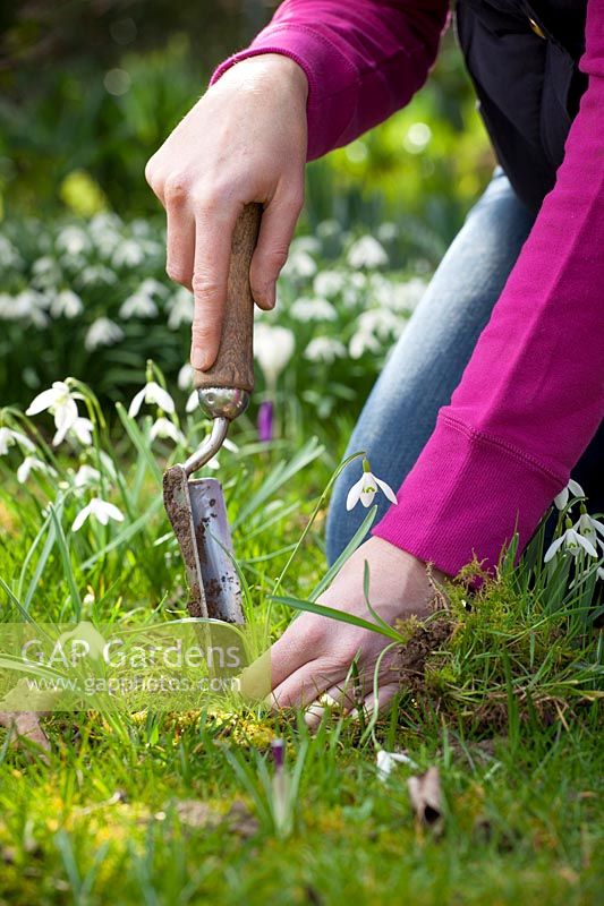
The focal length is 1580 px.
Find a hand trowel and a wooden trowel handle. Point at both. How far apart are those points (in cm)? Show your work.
Hand trowel: pixel (221, 408), depth ≈ 80.1 cm
Wooden trowel handle: pixel (236, 313), depth ≈ 79.9 cm
Difference in the image plane ≈ 4.9 cm
Depth difference = 80.1 − 79.9 = 0.2 cm
Straight-line distance = √(difference in the image plane² + depth difference²) = √(4.9² + 0.2²) = 4.9 cm
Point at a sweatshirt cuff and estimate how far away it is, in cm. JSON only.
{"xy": [467, 498], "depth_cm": 77.1}
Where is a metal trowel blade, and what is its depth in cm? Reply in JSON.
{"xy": [204, 545], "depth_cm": 81.8}
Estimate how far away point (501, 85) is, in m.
0.930
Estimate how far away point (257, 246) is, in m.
0.814
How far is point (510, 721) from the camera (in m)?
0.730
